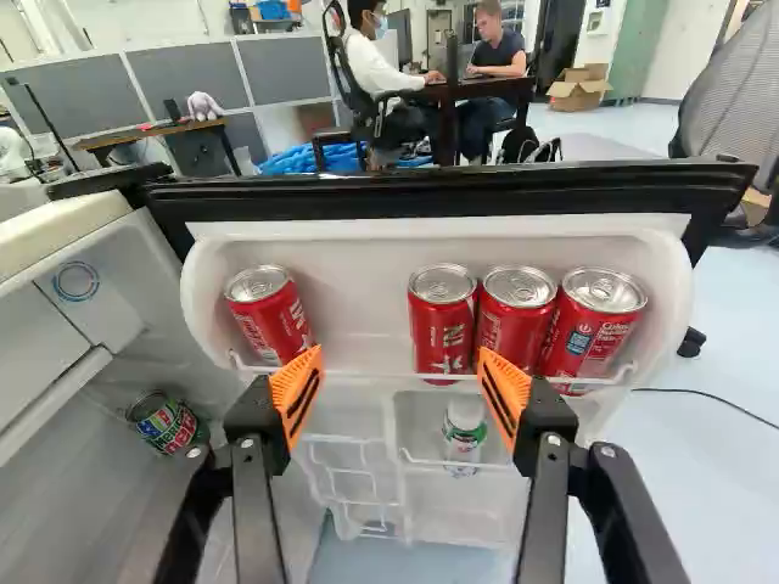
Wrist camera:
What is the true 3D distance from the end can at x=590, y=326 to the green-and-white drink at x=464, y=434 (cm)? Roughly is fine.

20 cm

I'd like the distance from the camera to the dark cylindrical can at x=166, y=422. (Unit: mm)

401 mm

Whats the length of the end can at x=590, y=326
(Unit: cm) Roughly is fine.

9 cm

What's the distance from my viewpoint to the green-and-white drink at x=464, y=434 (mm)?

334 mm

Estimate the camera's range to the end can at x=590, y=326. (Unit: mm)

207 mm

